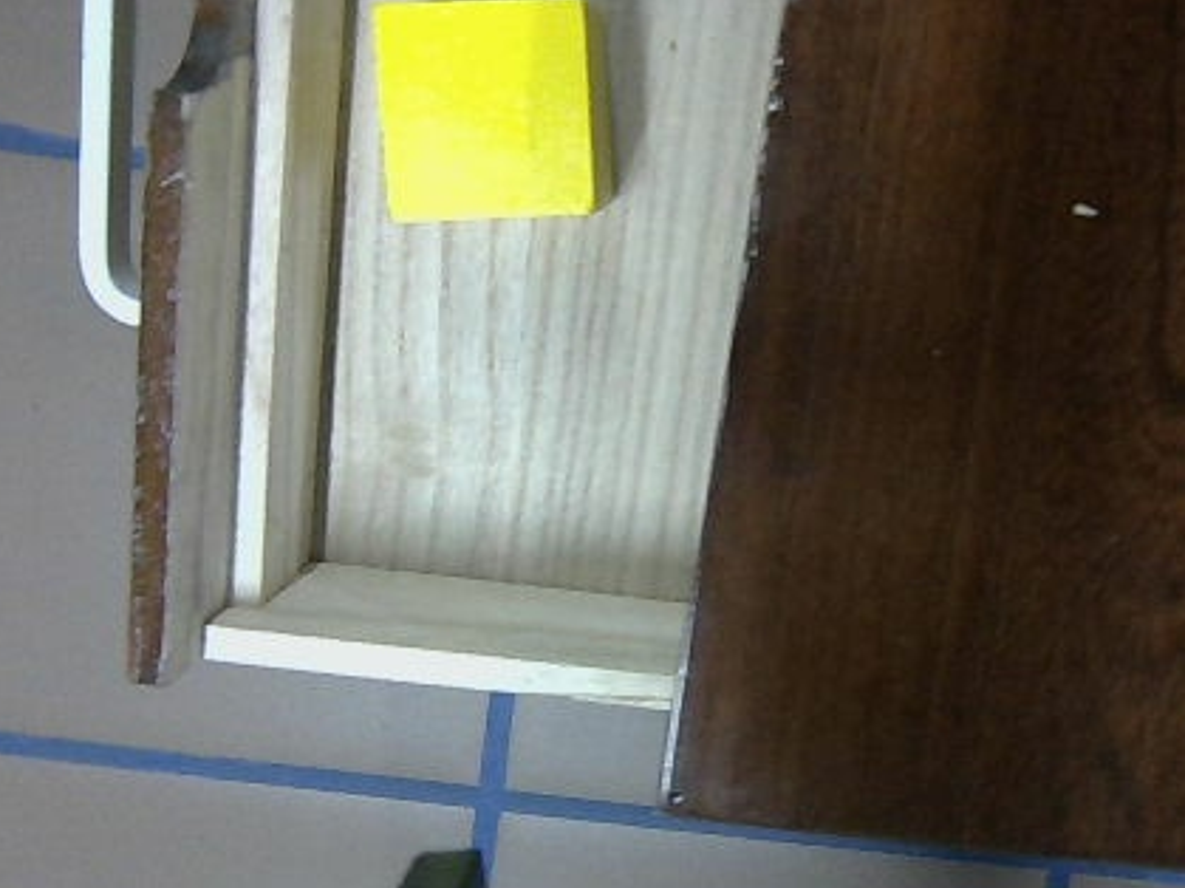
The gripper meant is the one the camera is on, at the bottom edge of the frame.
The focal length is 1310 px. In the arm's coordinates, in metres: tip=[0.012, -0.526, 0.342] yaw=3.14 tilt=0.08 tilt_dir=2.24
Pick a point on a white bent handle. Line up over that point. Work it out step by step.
White bent handle: pixel (106, 46)
Going straight down, the gripper lands at: (806, 554)
Gap right in the picture ≈ -0.166 m
Gap up in the picture ≈ 0.120 m
Picture right, in the arm's axes = (cos(yaw), sin(yaw)) = (cos(3.14), sin(3.14)) = (-1.000, 0.002)
Picture up, in the arm's axes = (-sin(yaw), cos(yaw)) = (-0.002, -1.000)
Move = gap right * picture right + gap up * picture up = -0.166 * (-1.000, 0.002) + 0.120 * (-0.002, -1.000) = (0.166, -0.120) m
New position = tip + move = (0.012, -0.526) + (0.166, -0.120) = (0.178, -0.646) m
Distance to move = sqrt(0.166^2 + (-0.120)^2) = 0.205 m
Lined up before the move (within 0.02 m)? 0.205 >= 0.02, so no
